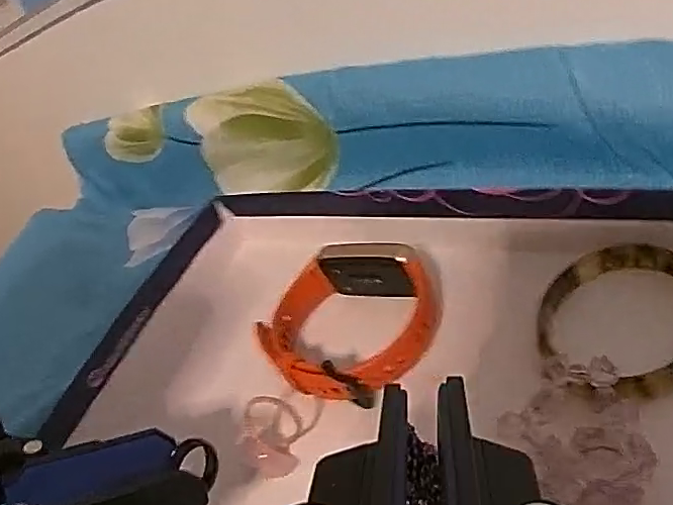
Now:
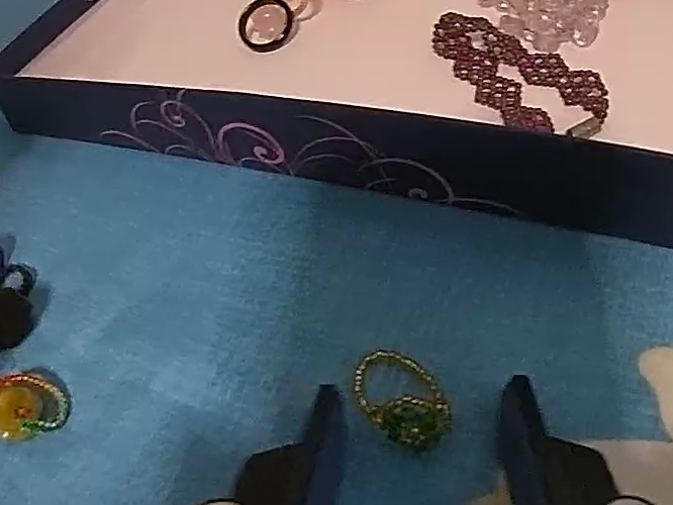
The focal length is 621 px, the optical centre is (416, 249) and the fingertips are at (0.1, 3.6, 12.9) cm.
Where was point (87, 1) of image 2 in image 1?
[92, 388]
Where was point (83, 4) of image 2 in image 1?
[89, 392]
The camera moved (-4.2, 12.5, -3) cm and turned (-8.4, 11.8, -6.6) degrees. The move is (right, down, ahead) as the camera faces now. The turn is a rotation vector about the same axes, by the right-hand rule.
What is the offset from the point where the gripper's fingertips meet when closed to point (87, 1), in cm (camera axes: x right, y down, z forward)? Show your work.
Same point in image 1: (92, 388)
Lens distortion: too large to triangulate
Estimated depth ≈ 24.5 cm
Right of the camera ≈ -15.5 cm
Down from the camera ≈ -11.6 cm
Offset = (right, down, depth) − fingertips = (-15.5, -11.6, 24.5) − (0.1, 3.6, 12.9) = (-15.6, -15.2, 11.6) cm
Is that point where the fingertips would close? no
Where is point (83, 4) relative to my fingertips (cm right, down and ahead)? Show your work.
Same point in image 1: (89, 392)
Lens distortion: too large to triangulate
Estimated depth ≈ 24.3 cm
Right of the camera ≈ -15.5 cm
Down from the camera ≈ -11.4 cm
Offset = (right, down, depth) − fingertips = (-15.5, -11.4, 24.3) − (0.1, 3.6, 12.9) = (-15.6, -15.0, 11.4) cm
Is that point where the fingertips would close? no
